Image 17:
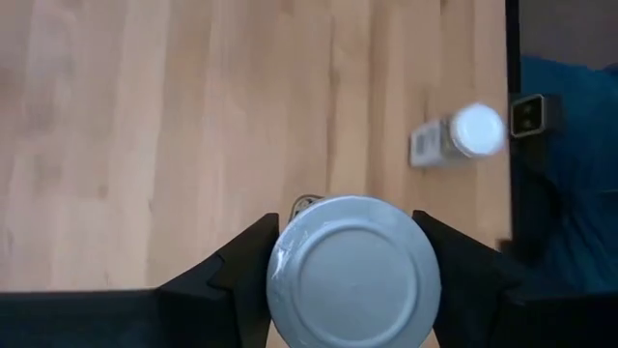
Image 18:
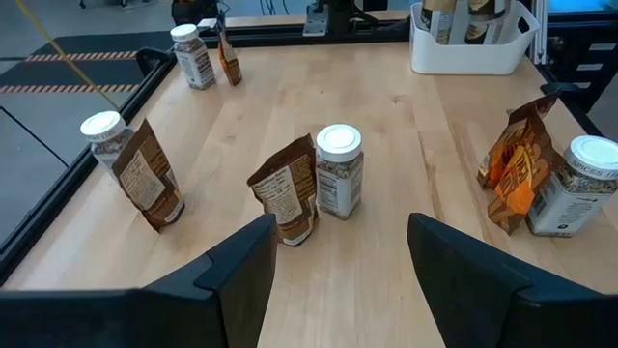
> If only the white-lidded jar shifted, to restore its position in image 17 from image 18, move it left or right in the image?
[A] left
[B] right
[B] right
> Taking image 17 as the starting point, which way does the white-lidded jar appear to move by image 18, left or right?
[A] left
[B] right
[A] left
